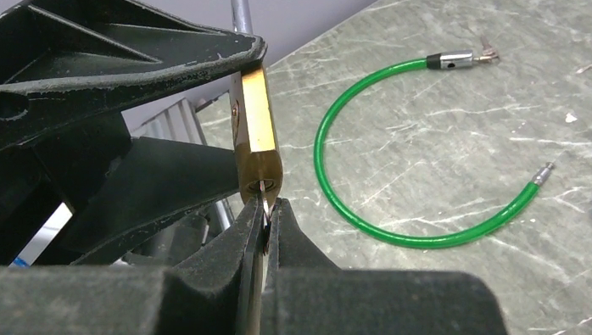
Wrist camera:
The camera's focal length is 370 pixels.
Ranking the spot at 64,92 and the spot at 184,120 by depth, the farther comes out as the spot at 184,120.
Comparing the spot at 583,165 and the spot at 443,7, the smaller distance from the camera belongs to the spot at 583,165.
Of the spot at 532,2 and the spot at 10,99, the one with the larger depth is the spot at 532,2.
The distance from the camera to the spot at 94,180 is 17.4cm.
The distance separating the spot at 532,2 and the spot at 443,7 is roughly 11.7cm.
